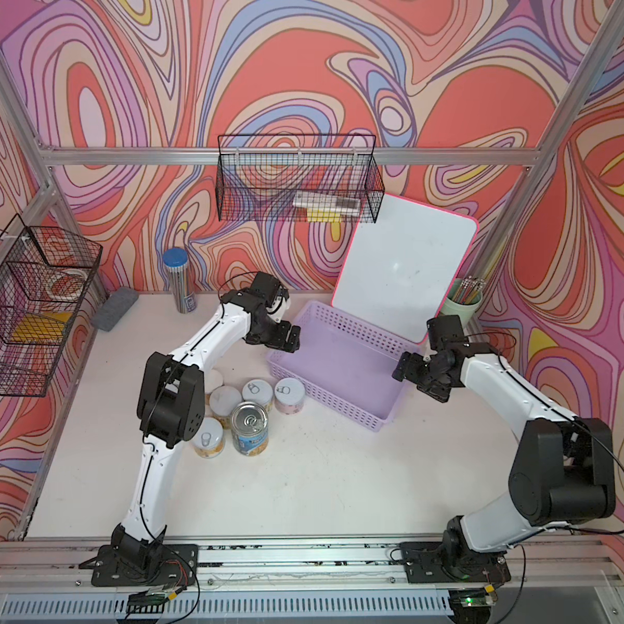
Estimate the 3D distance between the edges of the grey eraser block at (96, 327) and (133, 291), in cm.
15.8
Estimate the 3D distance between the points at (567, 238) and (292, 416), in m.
0.744
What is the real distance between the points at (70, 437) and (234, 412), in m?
0.440
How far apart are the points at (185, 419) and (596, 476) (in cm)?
53.2
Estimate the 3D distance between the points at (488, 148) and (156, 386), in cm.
92.9
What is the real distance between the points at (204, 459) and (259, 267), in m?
0.599
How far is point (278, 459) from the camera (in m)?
0.895
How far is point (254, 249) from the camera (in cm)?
114.8
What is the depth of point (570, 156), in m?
0.844
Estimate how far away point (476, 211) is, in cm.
105.4
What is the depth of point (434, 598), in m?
0.724
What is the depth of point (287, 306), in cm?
93.3
